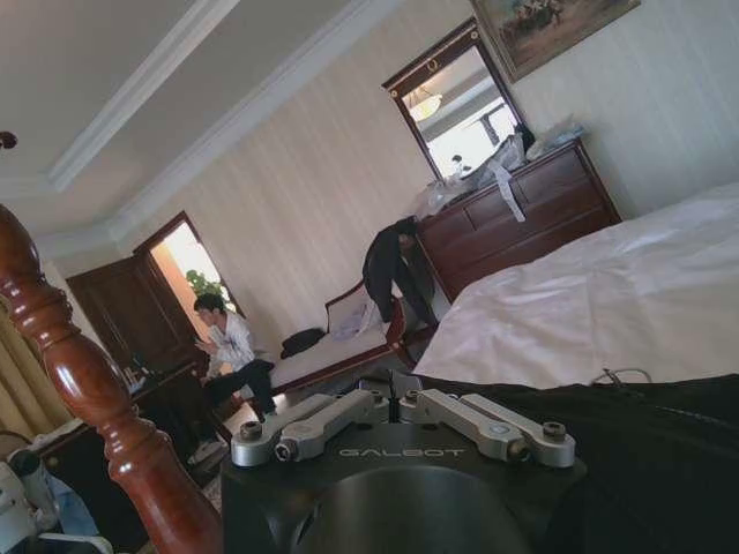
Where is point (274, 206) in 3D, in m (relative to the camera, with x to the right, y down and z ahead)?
(-0.789, -0.661, 4.019)

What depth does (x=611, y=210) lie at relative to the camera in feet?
8.399

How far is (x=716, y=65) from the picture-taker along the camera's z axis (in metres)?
2.571

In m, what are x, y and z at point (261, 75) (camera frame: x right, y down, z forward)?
(-0.800, -1.615, 3.550)

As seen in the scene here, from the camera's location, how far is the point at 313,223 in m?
3.904

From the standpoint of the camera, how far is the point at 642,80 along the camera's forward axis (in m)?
2.724

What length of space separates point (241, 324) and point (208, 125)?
1.758m

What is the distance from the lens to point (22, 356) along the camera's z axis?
13.992 ft

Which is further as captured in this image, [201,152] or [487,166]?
[201,152]

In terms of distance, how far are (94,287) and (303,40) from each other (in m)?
3.006

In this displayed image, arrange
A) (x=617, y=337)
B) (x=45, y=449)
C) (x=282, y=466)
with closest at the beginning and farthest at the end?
1. (x=282, y=466)
2. (x=617, y=337)
3. (x=45, y=449)

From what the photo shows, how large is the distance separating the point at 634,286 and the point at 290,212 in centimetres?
338.8

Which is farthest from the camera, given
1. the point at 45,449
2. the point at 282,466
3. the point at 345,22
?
the point at 345,22

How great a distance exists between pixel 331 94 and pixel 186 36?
116.9 centimetres

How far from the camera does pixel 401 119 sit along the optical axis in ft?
11.034

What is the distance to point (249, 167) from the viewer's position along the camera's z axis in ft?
13.139

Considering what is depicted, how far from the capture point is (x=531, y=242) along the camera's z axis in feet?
9.118

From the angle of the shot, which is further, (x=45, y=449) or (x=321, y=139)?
(x=321, y=139)

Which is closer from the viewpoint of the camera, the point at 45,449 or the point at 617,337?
the point at 617,337

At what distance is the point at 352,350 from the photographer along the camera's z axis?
319.5 cm

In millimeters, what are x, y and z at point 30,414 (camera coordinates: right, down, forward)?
(-3052, 1236, 4125)

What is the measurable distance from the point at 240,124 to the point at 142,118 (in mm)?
896

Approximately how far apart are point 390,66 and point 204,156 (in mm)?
1924
